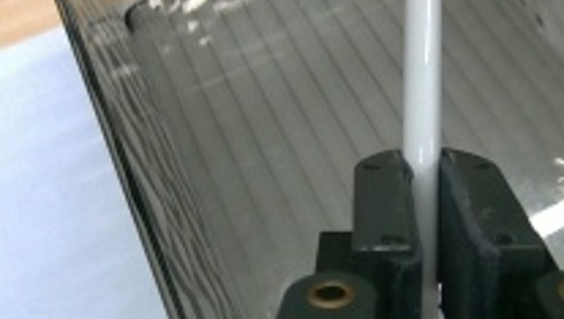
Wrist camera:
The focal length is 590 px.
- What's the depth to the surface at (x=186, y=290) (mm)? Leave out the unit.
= 133
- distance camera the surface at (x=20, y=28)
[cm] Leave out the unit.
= 30.4
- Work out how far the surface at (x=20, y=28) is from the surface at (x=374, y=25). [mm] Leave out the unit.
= 175
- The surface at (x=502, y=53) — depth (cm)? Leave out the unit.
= 22.1
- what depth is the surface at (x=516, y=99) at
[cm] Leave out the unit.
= 21.0
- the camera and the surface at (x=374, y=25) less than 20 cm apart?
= No
